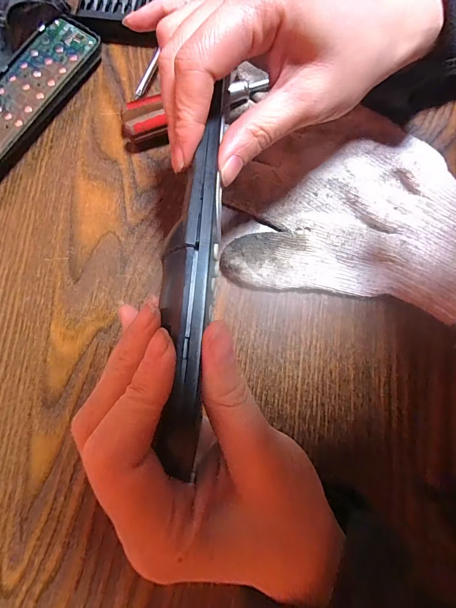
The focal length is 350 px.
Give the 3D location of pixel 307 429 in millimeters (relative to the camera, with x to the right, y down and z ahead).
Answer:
(45, 69, 216)

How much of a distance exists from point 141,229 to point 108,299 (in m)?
0.050

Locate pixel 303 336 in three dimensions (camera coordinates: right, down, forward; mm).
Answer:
(45, 17, 220)

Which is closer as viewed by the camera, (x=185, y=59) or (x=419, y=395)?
(x=185, y=59)

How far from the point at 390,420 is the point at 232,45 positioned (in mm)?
212

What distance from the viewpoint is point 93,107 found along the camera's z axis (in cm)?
22.2

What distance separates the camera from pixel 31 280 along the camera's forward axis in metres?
0.213

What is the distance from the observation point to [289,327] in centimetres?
21.9

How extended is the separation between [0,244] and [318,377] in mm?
218

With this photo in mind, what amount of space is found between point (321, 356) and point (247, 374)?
46mm

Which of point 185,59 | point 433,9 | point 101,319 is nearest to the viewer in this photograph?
point 185,59

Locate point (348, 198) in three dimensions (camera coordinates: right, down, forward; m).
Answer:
(0.075, -0.069, 0.216)

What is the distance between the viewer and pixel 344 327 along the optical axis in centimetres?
22.1

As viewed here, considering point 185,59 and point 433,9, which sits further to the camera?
point 433,9

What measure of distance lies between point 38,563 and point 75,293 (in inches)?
5.78

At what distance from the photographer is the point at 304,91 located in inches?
5.33

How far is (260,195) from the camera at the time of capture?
216 millimetres

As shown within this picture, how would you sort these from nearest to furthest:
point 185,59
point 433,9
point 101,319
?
1. point 185,59
2. point 433,9
3. point 101,319

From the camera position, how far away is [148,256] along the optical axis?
0.716 ft

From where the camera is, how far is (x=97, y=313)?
0.701ft

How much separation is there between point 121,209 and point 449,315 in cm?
20.9

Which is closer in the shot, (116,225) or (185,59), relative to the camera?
(185,59)

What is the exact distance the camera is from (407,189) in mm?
217
